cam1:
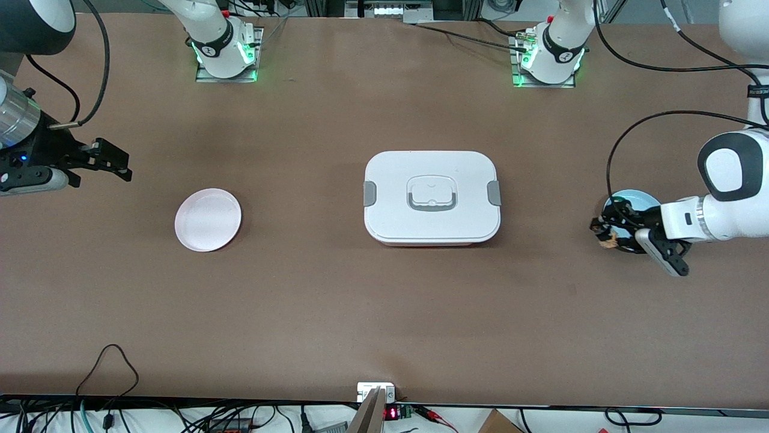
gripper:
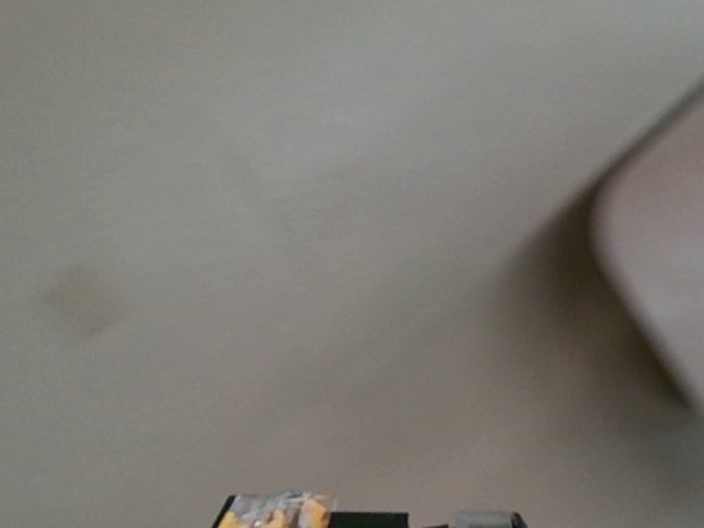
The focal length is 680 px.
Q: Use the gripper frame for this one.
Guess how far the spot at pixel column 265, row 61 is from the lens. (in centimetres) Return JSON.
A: {"estimate_cm": 35.3}
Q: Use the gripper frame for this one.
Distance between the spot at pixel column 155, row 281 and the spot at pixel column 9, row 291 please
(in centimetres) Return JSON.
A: {"estimate_cm": 5.9}
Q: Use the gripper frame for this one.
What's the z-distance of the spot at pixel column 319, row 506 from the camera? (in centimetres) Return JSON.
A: {"estimate_cm": 14.8}
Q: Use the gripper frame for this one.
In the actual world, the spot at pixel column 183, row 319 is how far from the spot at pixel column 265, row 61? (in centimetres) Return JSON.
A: {"estimate_cm": 13.6}
